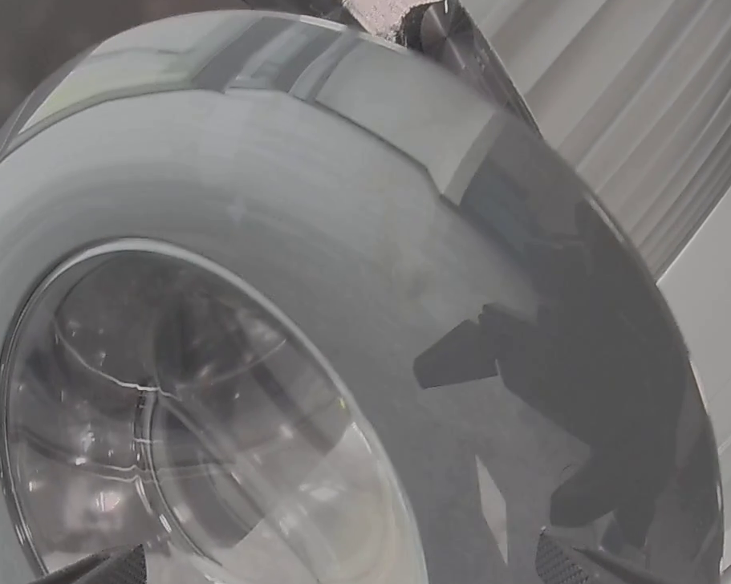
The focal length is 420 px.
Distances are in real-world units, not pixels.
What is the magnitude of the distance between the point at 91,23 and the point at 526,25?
95.9 cm

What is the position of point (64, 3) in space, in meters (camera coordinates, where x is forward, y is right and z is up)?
(0.182, -0.170, 0.175)

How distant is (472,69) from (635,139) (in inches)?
50.16

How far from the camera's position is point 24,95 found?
0.649 ft

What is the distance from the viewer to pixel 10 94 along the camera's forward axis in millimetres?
193

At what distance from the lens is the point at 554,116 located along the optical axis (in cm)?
103.6

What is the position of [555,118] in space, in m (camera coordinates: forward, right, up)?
(1.038, 0.508, 0.469)

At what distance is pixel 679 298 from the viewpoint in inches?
87.41

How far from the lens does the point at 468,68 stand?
33.3 centimetres

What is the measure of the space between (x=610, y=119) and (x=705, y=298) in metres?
1.718

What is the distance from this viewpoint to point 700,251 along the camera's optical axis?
7.082 ft

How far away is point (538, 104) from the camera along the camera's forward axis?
1.017 meters

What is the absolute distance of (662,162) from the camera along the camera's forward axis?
1.443 m

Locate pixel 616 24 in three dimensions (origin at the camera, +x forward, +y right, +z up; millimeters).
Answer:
(954, 690, 742)

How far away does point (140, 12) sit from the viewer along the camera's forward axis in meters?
0.208
